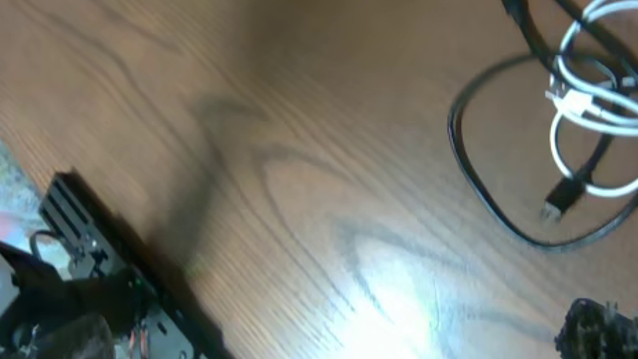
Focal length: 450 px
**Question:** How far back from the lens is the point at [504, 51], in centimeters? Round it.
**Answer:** 31 cm

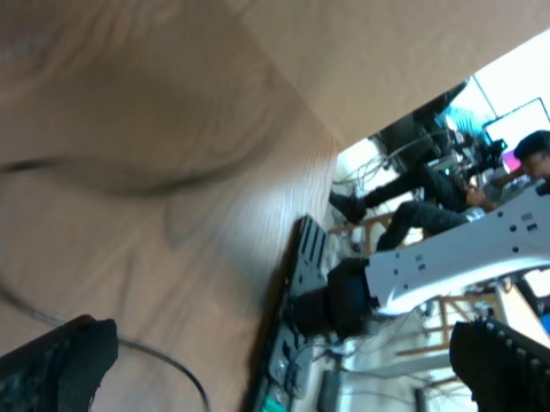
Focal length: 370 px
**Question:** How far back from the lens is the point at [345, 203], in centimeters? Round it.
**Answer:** 255 cm

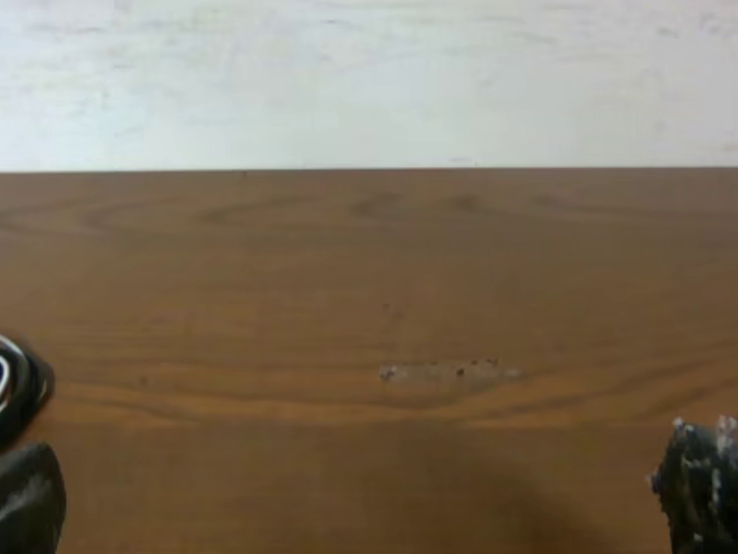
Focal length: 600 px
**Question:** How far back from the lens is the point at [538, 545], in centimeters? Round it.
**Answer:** 26 cm

